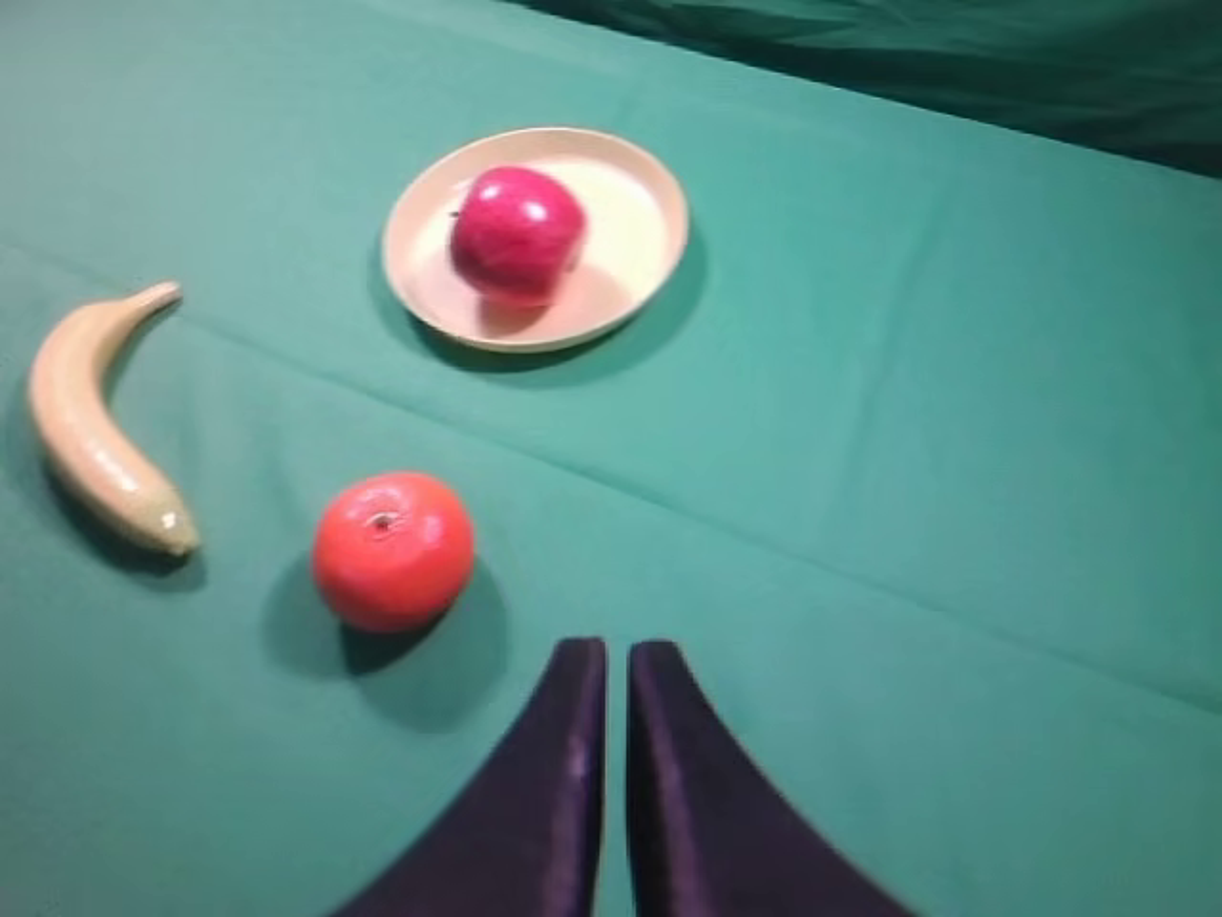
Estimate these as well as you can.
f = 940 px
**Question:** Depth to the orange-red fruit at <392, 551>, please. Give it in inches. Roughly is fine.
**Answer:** Maybe 16in.

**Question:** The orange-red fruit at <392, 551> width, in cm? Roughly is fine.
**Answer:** It measures about 7cm.

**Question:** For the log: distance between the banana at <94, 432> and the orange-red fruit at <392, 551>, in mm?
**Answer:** They're about 198mm apart.

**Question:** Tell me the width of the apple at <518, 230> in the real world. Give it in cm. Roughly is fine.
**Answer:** Just about 7cm.

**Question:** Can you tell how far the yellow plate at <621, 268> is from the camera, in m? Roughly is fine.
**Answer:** It's 0.58m away.

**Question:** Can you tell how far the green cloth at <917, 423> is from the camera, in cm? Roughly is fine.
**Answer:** 51cm from the camera.

